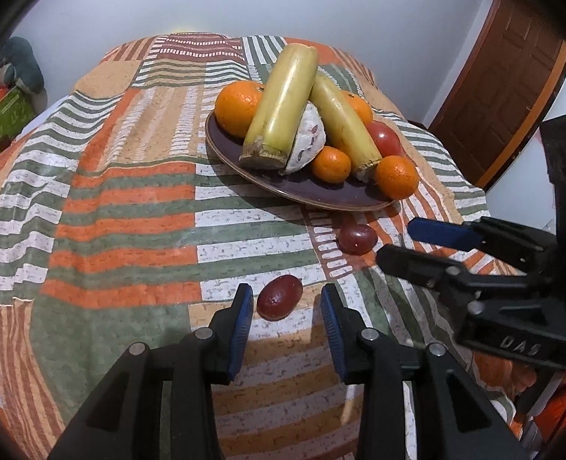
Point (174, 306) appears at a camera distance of 0.11 m.
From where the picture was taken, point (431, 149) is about 0.30 m away.
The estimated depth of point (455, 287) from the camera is 0.08 m.
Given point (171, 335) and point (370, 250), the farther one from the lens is point (370, 250).
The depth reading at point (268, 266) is 0.14 m.
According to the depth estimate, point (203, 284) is 0.12 m from the camera.
